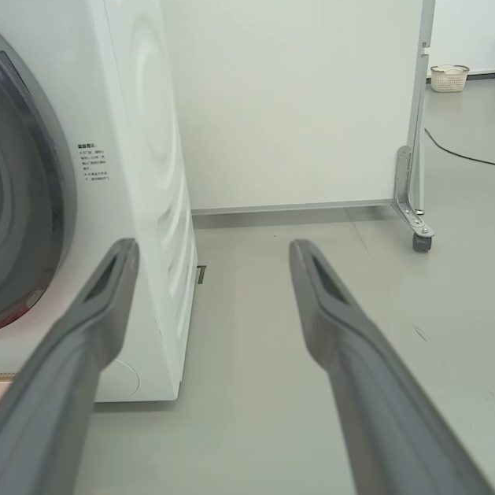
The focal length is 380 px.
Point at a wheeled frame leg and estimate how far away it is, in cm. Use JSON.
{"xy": [409, 214], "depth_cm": 102.3}
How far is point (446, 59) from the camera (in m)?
2.639
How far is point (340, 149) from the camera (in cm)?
100.7
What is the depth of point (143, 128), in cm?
52.2
